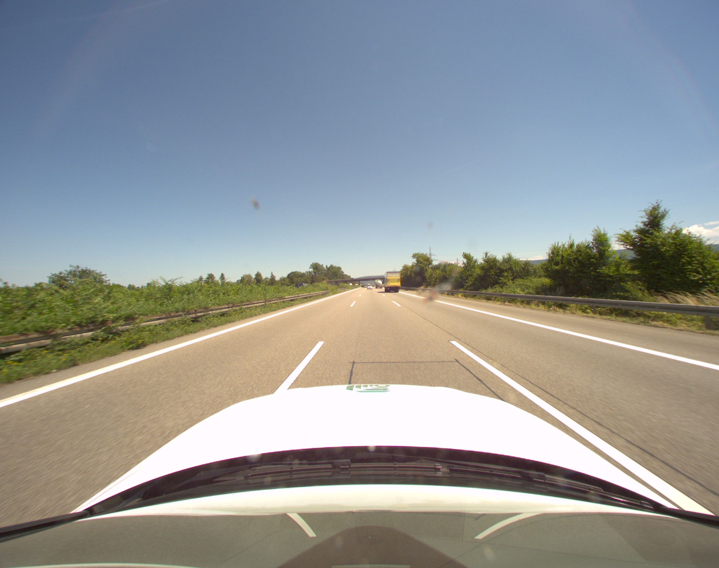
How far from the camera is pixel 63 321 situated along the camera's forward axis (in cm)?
563

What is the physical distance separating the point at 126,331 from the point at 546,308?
58.7 feet

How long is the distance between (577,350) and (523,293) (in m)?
16.2

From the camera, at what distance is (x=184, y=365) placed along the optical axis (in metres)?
5.26

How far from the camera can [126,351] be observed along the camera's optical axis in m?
6.44

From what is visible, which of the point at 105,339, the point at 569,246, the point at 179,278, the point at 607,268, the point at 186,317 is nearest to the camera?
the point at 105,339

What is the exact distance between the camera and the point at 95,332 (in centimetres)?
622

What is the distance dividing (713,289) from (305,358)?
15787mm

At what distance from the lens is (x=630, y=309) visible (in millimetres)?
12091

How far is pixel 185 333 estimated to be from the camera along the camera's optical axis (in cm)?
864

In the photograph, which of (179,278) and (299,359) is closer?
(299,359)

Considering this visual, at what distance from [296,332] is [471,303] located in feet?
49.4

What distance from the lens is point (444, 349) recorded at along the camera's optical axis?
20.2 feet

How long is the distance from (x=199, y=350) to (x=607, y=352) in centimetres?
913

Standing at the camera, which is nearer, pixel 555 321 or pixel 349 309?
pixel 555 321

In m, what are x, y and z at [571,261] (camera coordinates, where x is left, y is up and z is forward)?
(-13.33, 1.31, 17.31)

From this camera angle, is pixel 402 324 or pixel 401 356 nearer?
pixel 401 356

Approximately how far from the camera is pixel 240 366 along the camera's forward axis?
5.08 meters

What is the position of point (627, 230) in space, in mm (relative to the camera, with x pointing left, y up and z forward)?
(-13673, 2654, 13975)

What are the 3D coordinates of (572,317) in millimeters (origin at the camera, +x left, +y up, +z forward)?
(-8861, -1468, 11485)

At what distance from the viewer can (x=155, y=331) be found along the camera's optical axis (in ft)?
24.9

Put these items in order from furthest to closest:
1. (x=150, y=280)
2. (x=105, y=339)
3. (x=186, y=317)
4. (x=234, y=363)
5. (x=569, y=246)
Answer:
(x=569, y=246) > (x=150, y=280) > (x=186, y=317) > (x=105, y=339) > (x=234, y=363)

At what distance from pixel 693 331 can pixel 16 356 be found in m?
16.3
